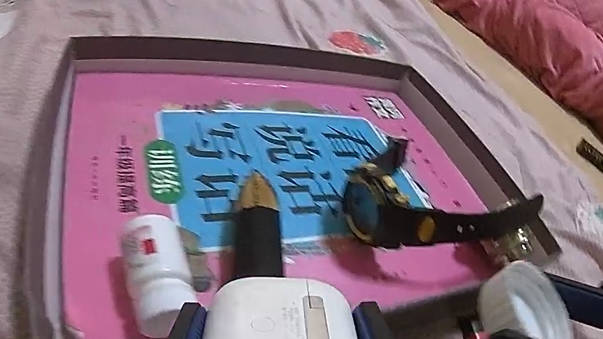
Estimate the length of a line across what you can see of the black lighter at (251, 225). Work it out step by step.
Actual span: about 2.1 cm
Opposite edges: (234, 227), (280, 224)
Span in pixels = sqrt((280 - 234)^2 + (227 - 224)^2) = 46 px
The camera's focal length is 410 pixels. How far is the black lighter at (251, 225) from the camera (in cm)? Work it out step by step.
Distance = focal length * actual span / span in pixels = 410 * 2.1 / 46 = 18.7 cm
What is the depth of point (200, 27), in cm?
36.7
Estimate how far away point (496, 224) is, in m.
0.210
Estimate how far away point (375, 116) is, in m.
0.334
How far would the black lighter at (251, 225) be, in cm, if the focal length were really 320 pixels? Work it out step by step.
Distance = focal length * actual span / span in pixels = 320 * 2.1 / 46 = 14.6 cm
